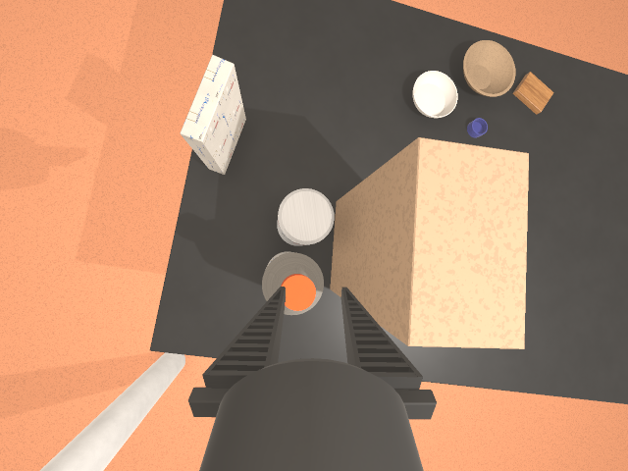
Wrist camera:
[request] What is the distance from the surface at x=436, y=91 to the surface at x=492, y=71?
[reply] about 12.2 centimetres
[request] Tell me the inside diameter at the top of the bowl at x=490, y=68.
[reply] about 9.2 centimetres
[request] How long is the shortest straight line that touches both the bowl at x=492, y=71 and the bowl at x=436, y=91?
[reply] about 2.2 centimetres
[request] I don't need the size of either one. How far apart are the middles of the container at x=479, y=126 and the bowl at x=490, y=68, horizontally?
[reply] about 9.8 centimetres
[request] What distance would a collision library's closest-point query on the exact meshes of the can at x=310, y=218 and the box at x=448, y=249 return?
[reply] about 2.7 centimetres
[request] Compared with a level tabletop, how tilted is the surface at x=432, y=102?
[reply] about 0 degrees
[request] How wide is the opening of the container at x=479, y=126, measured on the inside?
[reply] about 2.7 centimetres
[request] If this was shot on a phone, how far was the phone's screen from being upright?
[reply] about 81 degrees
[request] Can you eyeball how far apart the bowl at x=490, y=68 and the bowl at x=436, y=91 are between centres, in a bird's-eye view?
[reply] about 11.3 centimetres
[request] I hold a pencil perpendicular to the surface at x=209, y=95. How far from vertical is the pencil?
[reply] about 0 degrees
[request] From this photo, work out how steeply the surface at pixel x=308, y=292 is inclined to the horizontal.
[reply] about 0 degrees
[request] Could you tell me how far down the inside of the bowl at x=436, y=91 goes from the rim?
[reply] about 1.7 centimetres
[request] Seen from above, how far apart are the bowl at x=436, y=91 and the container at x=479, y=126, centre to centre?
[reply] about 10.0 centimetres
